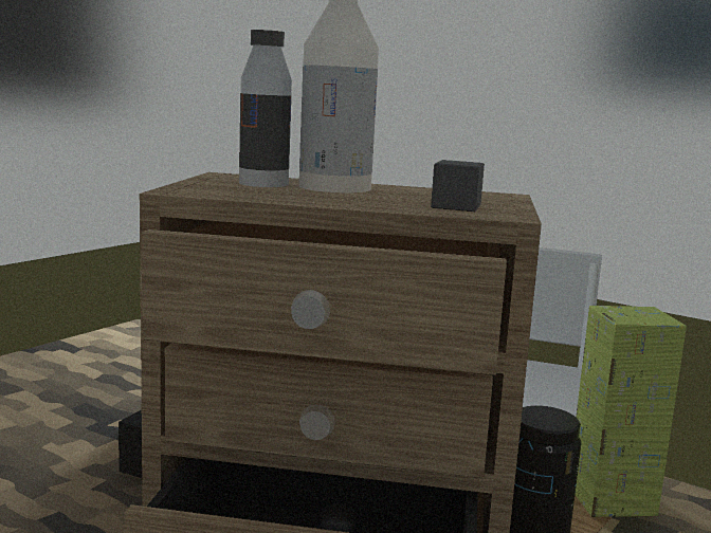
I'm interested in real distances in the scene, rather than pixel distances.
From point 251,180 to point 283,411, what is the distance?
212 mm

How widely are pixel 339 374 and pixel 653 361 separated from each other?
13.61 inches

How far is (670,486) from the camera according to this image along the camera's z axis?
2.980 ft

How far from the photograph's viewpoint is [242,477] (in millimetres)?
783

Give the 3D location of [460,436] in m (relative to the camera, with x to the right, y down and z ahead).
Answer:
(0.084, 0.135, 0.641)

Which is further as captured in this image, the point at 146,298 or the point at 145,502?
the point at 145,502

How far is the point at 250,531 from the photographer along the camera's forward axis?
0.597 metres

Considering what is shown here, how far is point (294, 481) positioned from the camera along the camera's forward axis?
0.775m

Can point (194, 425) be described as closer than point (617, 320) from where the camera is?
Yes

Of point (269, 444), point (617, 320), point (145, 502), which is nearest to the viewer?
point (269, 444)

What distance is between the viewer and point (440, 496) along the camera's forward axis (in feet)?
2.476

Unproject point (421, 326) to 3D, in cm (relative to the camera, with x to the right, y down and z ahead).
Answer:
(4.8, 4.3, 58.0)

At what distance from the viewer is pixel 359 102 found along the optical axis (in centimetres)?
70.6

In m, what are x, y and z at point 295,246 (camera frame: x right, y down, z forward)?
(-0.043, -0.014, 0.582)

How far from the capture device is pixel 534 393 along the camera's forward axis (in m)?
2.426

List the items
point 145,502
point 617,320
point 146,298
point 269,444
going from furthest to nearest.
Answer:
point 617,320 > point 145,502 > point 269,444 > point 146,298

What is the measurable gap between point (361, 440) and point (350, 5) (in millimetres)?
372

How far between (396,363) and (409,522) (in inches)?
9.75

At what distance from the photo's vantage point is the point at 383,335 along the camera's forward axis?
1.924ft

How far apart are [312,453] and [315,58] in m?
0.336

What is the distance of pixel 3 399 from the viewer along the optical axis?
3.464ft

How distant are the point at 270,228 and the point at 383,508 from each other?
286mm

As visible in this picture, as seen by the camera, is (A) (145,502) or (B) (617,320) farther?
(B) (617,320)
